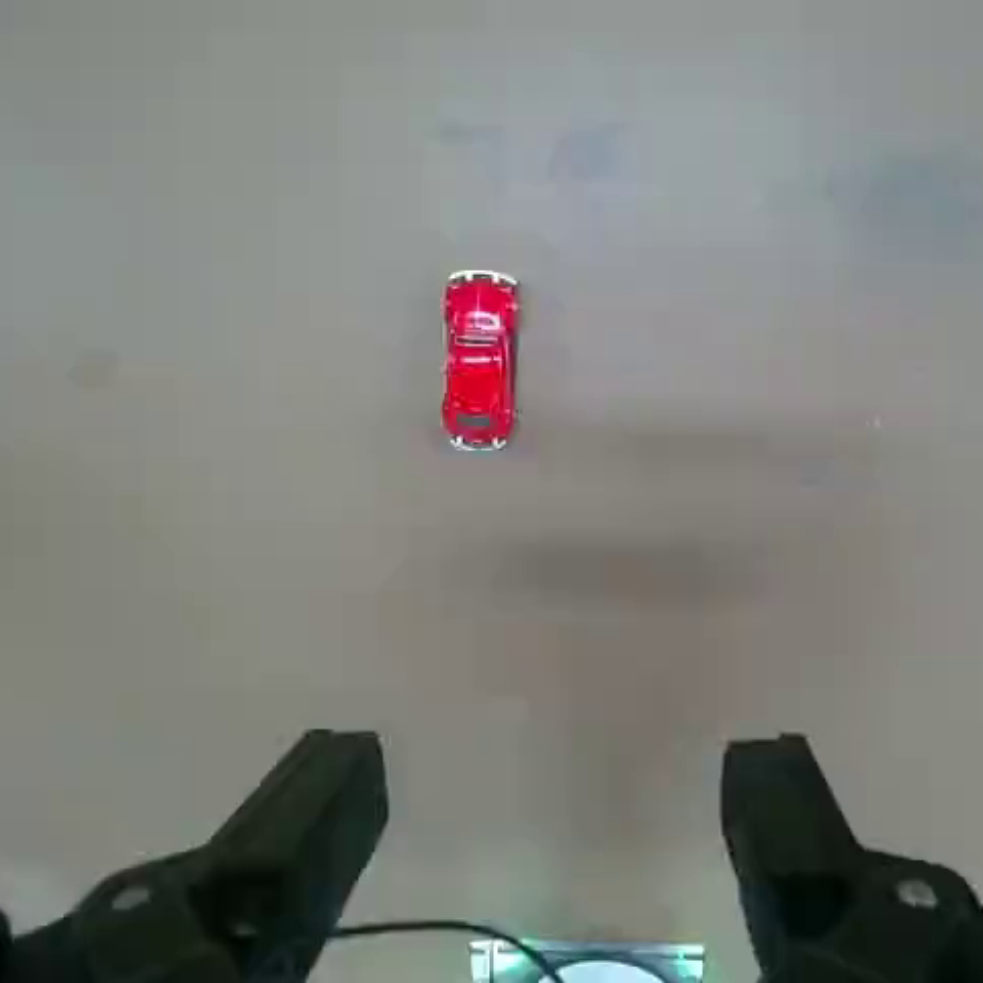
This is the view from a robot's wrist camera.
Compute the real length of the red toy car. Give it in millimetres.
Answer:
115 mm
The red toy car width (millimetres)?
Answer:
41 mm
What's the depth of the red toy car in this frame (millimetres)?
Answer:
509 mm
